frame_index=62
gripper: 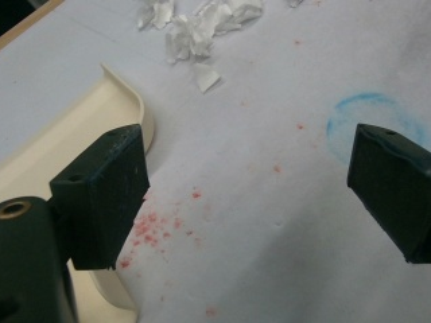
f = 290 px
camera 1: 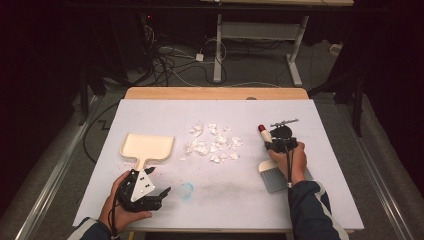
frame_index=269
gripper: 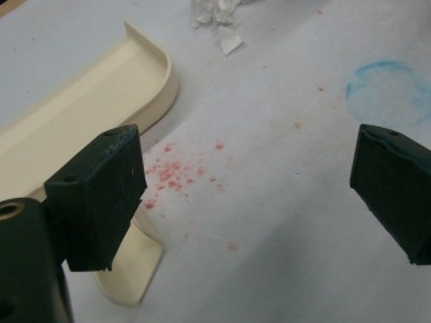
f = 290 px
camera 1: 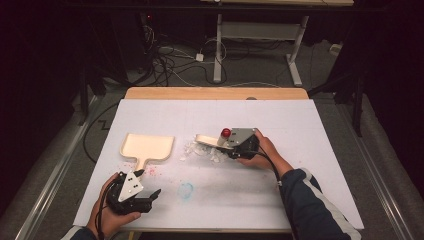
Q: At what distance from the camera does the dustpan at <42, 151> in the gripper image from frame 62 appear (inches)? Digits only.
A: 8.8
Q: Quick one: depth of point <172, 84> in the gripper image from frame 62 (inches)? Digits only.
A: 8.5
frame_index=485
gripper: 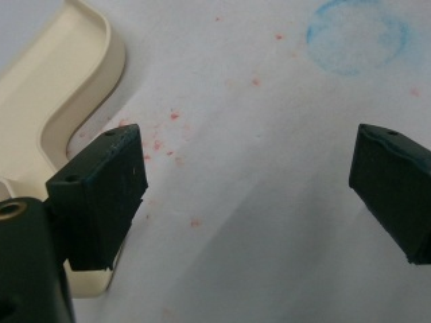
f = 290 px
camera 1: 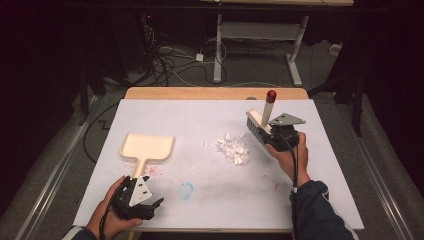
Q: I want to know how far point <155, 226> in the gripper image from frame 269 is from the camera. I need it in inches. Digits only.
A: 6.1
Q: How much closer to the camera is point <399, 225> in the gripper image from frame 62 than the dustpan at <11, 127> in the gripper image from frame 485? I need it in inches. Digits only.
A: 4.6
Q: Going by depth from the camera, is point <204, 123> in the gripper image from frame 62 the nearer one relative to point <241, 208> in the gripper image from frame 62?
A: No.
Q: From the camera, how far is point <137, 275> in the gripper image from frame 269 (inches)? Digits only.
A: 5.6
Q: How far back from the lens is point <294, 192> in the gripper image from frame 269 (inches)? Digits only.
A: 5.6
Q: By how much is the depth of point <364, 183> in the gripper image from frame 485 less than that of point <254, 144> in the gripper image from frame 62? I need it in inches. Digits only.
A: 2.9
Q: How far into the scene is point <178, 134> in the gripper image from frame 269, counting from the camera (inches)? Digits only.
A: 7.2
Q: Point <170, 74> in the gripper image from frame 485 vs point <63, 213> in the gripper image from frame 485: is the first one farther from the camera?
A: Yes.
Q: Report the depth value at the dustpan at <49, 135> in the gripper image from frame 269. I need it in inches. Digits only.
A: 8.5
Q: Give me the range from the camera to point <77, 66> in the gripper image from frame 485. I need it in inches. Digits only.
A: 7.7
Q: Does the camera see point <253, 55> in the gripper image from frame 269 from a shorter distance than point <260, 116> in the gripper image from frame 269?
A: No.
